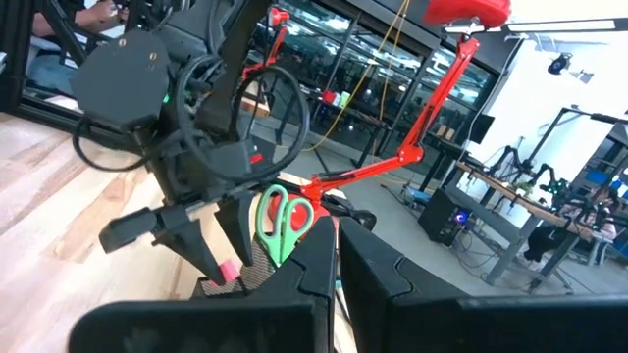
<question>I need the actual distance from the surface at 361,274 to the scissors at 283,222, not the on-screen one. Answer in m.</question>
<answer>Somewhere around 0.307m.</answer>
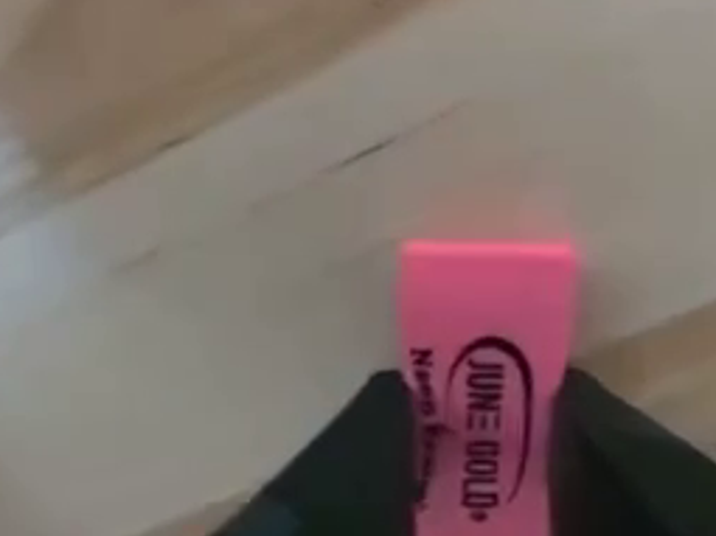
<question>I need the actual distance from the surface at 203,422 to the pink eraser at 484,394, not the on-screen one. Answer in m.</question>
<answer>Somewhere around 0.039m.</answer>
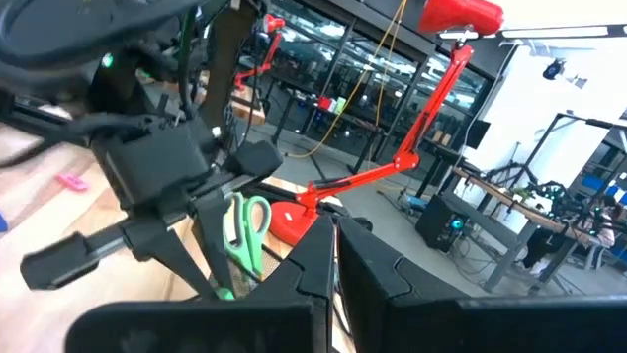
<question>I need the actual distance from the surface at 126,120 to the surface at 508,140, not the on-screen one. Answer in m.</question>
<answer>Somewhere around 4.818m.</answer>
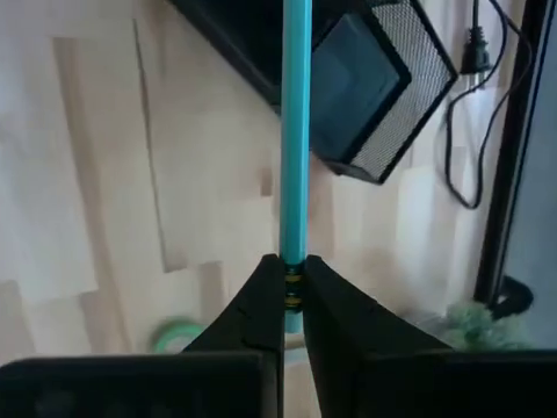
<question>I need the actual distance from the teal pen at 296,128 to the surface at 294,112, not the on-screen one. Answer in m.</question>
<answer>Somewhere around 0.004m.</answer>
